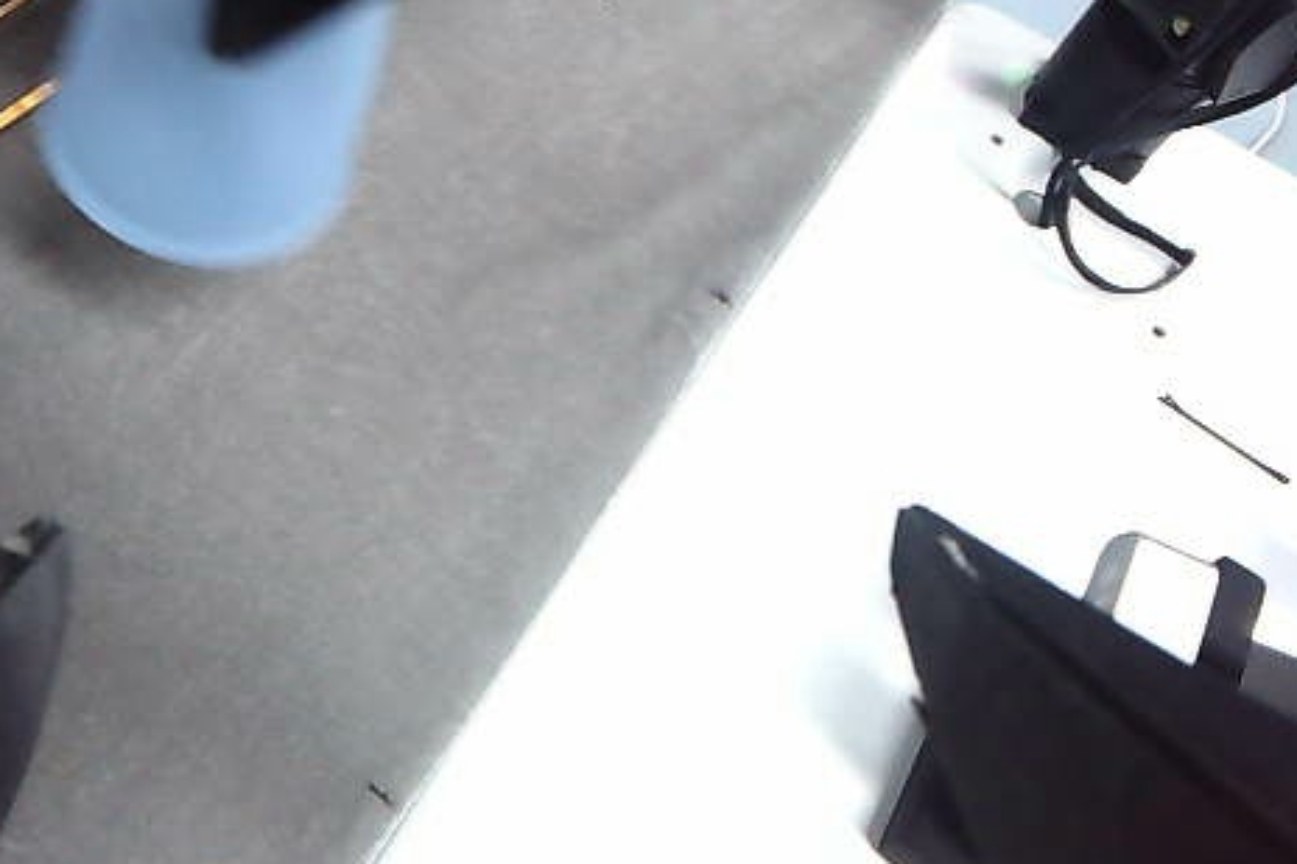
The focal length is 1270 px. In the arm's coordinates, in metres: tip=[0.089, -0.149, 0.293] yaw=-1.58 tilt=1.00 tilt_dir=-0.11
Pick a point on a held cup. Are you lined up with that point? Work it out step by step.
Held cup: pixel (208, 107)
Where the gripper would land if lowered vertically: below the image
Gap right in the image ≈ -0.049 m
Gap up in the image ≈ 0.162 m
Image right, in the arm's axes = (cos(yaw), sin(yaw)) = (cos(-1.58), sin(-1.58)) = (-0.009, -1.000)
Image up, in the arm's axes = (-sin(yaw), cos(yaw)) = (1.000, -0.009)
Move = gap right · image right + gap up · image up = -0.049 · (-0.009, -1.000) + 0.162 · (1.000, -0.009) = (0.162, 0.048) m
Target = tip + move = (0.089, -0.149) + (0.162, 0.048) = (0.251, -0.101) m
Distance to move = √(0.162² + 0.048²) = 0.169 m
Lined up (within 0.02 m)? 0.169 ≥ 0.02, so no
